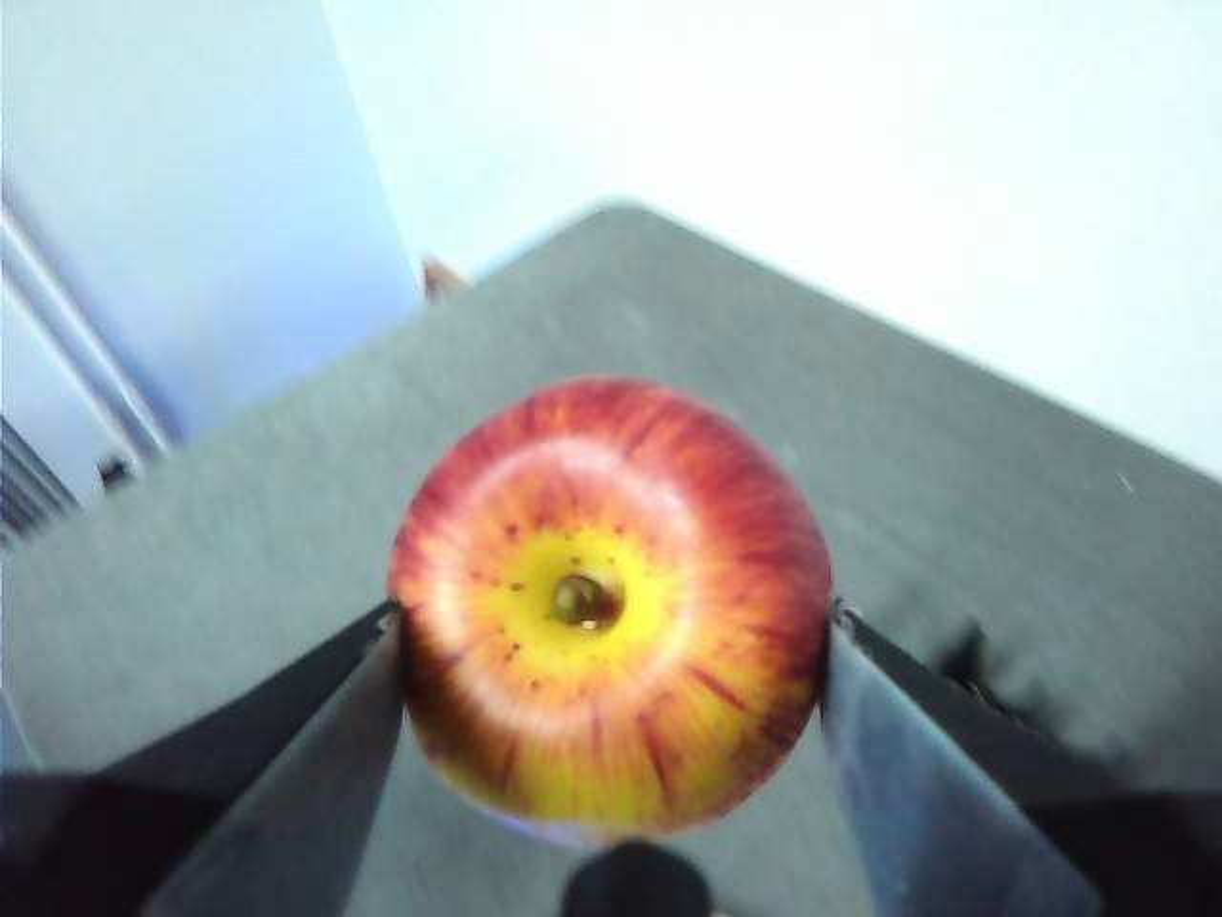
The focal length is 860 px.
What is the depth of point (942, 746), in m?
0.092
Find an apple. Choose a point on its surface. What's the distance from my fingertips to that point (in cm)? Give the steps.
Where the fingertips would meet: pixel (625, 622), depth ≈ 13.4 cm
Apple: pixel (613, 572), depth ≈ 11.9 cm
Ahead = object depth − fingertip depth = 11.9 − 13.4 = -1.5 cm
Right of the fingertips ≈ -0.2 cm
Down from the fingertips ≈ -1.0 cm
Total distance = √(ahead² + right² + down²) = √((-1.5)² + (-0.2)² + (-1.0)²) = 1.8 cm
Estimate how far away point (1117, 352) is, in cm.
67.1
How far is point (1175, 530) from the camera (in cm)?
64.1
